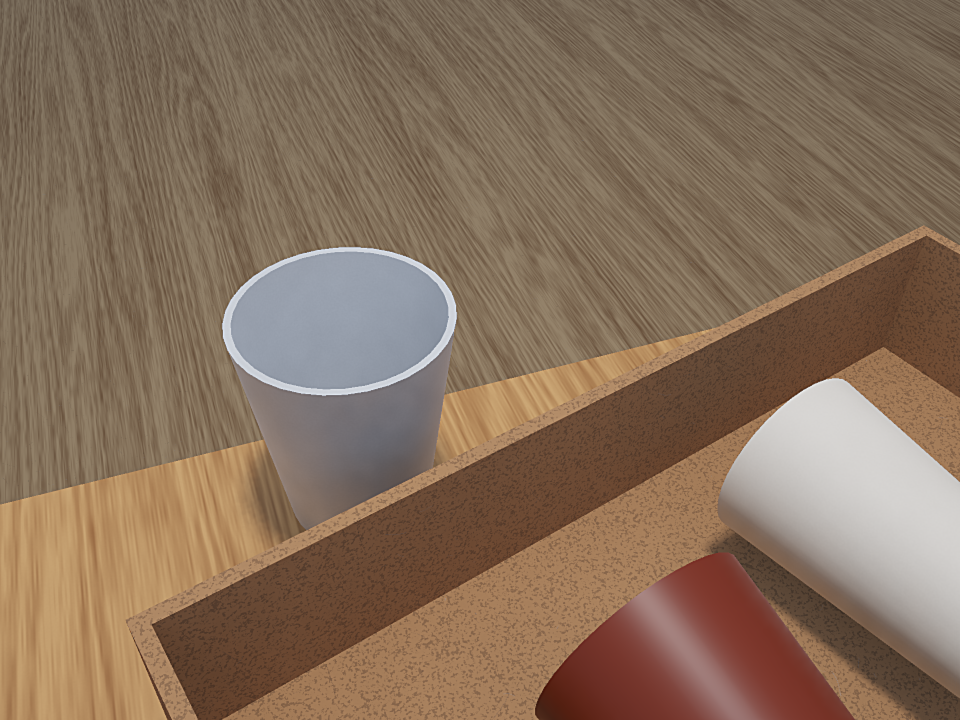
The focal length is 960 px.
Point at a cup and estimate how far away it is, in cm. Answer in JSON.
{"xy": [343, 345], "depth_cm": 42.7}
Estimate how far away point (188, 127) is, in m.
2.262
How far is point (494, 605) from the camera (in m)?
0.392
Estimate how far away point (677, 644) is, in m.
0.250
